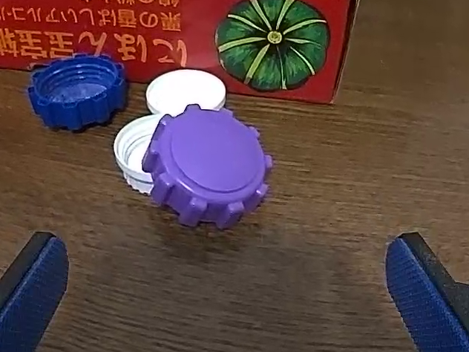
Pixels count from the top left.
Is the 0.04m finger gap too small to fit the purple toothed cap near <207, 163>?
yes
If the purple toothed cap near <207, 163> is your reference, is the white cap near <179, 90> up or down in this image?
up
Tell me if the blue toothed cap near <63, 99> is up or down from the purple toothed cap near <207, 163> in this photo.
up
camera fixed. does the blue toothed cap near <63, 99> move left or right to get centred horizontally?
right
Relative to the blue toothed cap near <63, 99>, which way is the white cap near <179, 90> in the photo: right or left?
right
